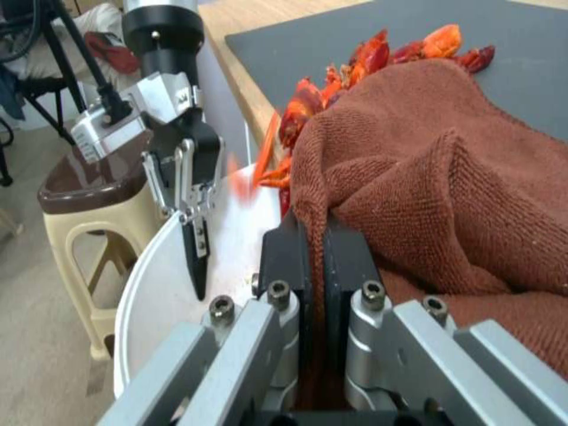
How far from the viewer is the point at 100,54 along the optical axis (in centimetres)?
155.8

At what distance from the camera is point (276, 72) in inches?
12.74

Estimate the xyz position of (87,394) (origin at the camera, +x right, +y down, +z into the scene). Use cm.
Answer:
(-63.7, 42.8, 91.5)

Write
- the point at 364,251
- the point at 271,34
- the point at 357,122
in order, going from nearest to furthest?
the point at 364,251
the point at 357,122
the point at 271,34

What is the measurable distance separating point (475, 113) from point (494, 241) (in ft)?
0.394

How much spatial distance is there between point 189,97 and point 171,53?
35 millimetres

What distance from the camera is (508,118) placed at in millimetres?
194

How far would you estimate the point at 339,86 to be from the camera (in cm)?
25.3

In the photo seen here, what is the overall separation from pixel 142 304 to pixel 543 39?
44.2cm

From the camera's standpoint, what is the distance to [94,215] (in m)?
0.778

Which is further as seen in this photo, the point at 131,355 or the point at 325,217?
the point at 131,355

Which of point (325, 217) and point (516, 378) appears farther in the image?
point (325, 217)

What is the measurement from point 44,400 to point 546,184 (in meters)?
1.272

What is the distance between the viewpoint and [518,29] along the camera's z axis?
1.097ft

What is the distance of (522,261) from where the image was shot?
0.106 m

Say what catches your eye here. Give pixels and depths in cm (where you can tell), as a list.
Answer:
- beige stool (89, 237)
- shrimp (367, 56): 25.8 cm

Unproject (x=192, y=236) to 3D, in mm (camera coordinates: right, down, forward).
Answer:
(-90, 15, 275)

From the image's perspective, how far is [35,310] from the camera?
113.5cm
